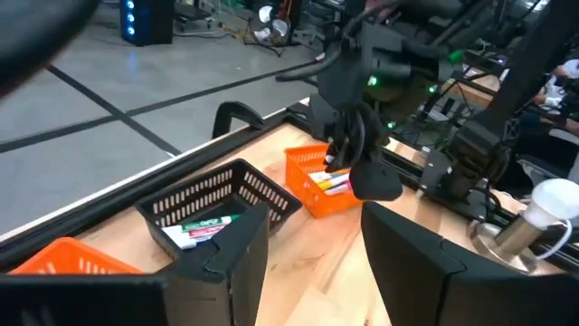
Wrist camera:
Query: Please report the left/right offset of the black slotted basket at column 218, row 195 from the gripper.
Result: left by 109 millimetres
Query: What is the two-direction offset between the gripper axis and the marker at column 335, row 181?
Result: right by 62 millimetres; down by 137 millimetres
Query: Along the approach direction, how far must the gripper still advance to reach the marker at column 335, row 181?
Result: roughly 356 millimetres
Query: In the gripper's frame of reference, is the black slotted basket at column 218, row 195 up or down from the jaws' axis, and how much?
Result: down by 115 millimetres
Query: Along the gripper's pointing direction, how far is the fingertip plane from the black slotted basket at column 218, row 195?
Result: roughly 258 millimetres
